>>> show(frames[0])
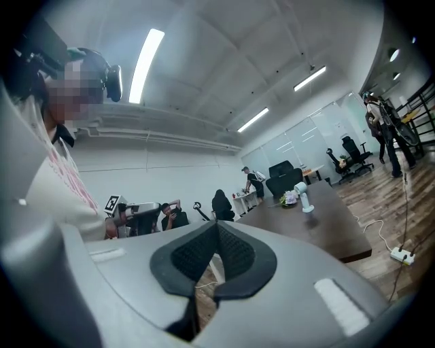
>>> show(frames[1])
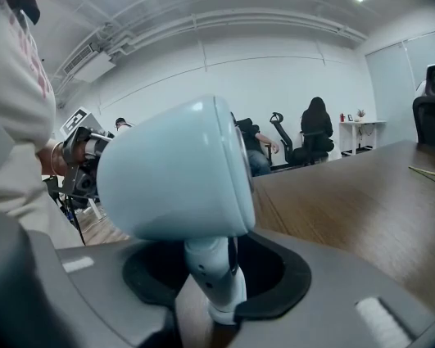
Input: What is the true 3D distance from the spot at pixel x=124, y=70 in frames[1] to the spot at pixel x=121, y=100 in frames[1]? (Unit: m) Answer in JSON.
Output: {"value_m": 0.70}
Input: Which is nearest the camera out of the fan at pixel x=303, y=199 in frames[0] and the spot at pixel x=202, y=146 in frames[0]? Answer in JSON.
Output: {"value": "fan at pixel x=303, y=199 in frames[0]"}
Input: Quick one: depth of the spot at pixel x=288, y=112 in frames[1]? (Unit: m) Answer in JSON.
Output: {"value_m": 1.93}
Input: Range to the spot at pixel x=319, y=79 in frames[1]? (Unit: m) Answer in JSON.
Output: {"value_m": 1.63}
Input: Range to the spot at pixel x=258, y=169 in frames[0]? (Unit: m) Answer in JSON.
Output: {"value_m": 4.20}
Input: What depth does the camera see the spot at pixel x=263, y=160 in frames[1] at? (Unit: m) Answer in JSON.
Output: {"value_m": 1.31}
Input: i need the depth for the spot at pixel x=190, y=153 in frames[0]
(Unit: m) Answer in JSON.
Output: {"value_m": 3.35}
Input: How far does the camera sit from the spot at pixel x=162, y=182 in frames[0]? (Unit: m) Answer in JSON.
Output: {"value_m": 2.38}
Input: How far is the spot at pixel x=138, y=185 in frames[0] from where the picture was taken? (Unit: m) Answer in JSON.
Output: {"value_m": 1.97}
